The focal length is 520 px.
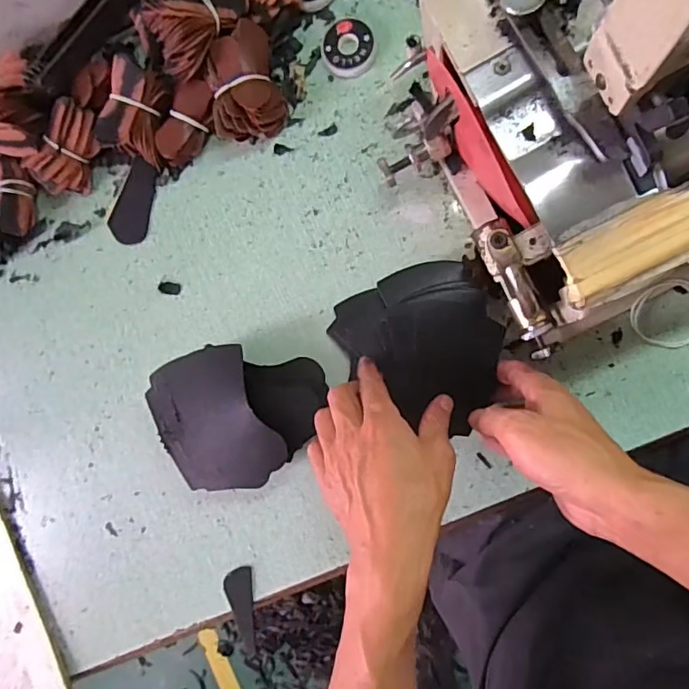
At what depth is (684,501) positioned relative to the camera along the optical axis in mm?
262

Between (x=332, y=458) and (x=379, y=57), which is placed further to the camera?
(x=379, y=57)

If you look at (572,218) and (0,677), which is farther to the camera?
(0,677)

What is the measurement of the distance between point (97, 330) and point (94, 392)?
58mm

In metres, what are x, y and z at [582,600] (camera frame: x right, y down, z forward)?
(0.171, 0.183, 0.360)

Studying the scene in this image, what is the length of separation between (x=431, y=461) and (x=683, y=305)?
248 millimetres

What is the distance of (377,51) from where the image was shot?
448mm

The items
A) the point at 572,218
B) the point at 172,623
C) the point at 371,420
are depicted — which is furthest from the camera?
the point at 172,623

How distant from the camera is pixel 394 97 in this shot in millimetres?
448

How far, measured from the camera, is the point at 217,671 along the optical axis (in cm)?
127.1

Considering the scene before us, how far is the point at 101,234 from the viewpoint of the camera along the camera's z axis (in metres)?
0.515

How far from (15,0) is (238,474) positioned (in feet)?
1.416

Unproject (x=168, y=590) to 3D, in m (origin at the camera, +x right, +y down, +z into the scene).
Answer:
(-0.157, 0.224, 0.497)

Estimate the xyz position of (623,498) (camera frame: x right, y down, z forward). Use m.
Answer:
(0.154, 0.084, 0.272)

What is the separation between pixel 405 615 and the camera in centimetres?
30.2

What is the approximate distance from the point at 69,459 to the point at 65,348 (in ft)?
0.342

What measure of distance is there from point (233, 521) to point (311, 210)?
28.9cm

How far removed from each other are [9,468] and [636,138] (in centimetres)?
59.0

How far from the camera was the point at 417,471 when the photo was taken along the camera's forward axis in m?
0.333

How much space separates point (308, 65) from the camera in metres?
0.465

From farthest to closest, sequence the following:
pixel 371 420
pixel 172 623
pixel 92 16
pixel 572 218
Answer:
pixel 172 623, pixel 92 16, pixel 371 420, pixel 572 218

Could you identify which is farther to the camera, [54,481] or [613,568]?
[54,481]

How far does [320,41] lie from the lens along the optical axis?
0.458 m
